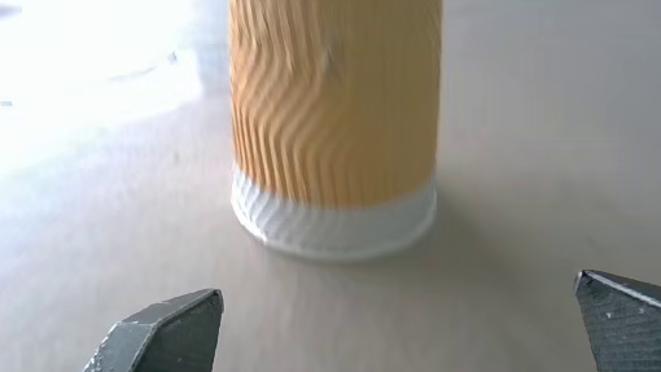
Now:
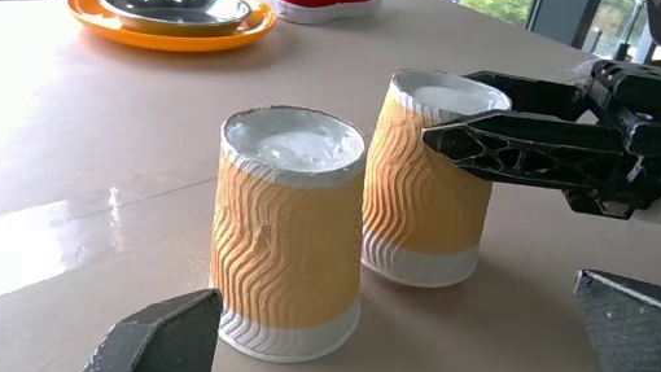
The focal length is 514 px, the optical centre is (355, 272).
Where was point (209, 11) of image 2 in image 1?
out of view
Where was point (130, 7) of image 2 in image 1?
out of view
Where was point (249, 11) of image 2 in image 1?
out of view
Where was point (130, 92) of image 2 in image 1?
out of view
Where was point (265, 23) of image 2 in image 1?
out of view
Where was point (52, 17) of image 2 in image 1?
out of view
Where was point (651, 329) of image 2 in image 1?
on the gripper
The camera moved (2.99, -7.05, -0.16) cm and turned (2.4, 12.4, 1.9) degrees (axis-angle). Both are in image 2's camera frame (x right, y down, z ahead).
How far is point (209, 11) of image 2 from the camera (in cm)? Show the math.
Match in image 1: out of view, so can't triangulate
Depth by eye ≈ 54.6 cm
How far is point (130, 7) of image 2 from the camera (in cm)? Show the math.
Match in image 1: out of view, so can't triangulate
Depth by eye ≈ 50.7 cm
